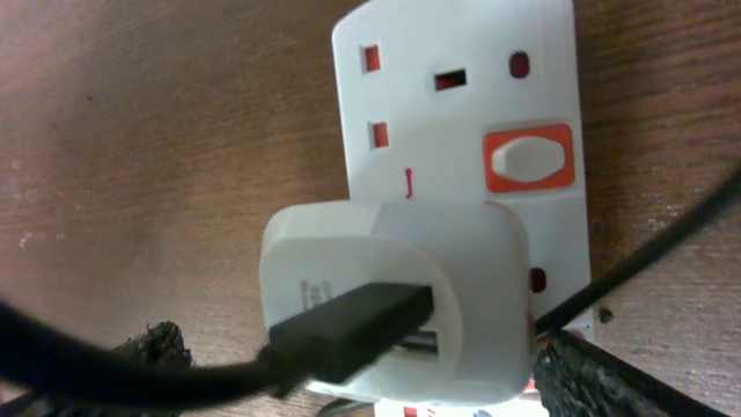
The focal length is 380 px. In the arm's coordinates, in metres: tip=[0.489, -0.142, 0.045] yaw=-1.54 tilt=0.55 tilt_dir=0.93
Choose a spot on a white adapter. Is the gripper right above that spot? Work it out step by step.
White adapter: pixel (340, 244)
Spot straight below the gripper: (366, 345)
Error right in the image ≈ -0.001 m
Error up in the image ≈ 0.027 m
Image right, in the arm's axes = (cos(yaw), sin(yaw)) = (cos(-1.54), sin(-1.54)) = (0.031, -1.000)
Image up, in the arm's axes = (-sin(yaw), cos(yaw)) = (1.000, 0.031)
Move = error right * image right + error up * image up = -0.001 * (0.031, -1.000) + 0.027 * (1.000, 0.031) = (0.027, 0.002) m
Target = tip + move = (0.489, -0.142) + (0.027, 0.002) = (0.516, -0.140) m
Distance to move = sqrt(0.027^2 + 0.002^2) = 0.027 m
Lined up (within 0.02 m)? 0.027 >= 0.02, so no
